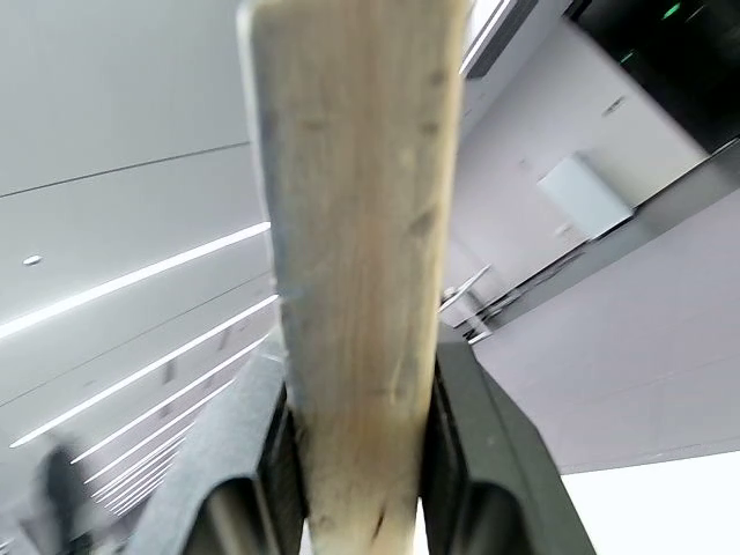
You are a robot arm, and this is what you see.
**Question:** I'd like the distance from the camera to the point at 693,487.
A. 23.7 cm B. 34.5 cm
**Answer:** B

**Question:** From the camera, how far is the point at 356,479?
A. 0.6 cm B. 6.6 cm C. 1.4 cm D. 3.0 cm
**Answer:** B

**Question:** Depth reading at the point at 370,439?
A. 6.2 cm B. 4.1 cm
**Answer:** A

**Question:** What's the depth to the point at 389,429?
A. 6.1 cm B. 9.2 cm C. 4.1 cm D. 2.7 cm
**Answer:** A

**Question:** please estimate depth for the point at 363,309
A. 2.6 cm B. 5.3 cm C. 23.4 cm D. 11.2 cm
**Answer:** B

**Question:** camera to the point at 353,519 distance pls
A. 24.3 cm B. 45.1 cm C. 13.1 cm D. 7.1 cm
**Answer:** D

**Question:** distance from camera to the point at 389,450?
A. 6.3 cm B. 22.6 cm C. 12.0 cm D. 42.8 cm
**Answer:** A

**Question:** What's the spatial distance between the point at 693,487 and the point at 356,479?
A. 21.3 cm B. 9.9 cm C. 98.4 cm D. 45.8 cm
**Answer:** D

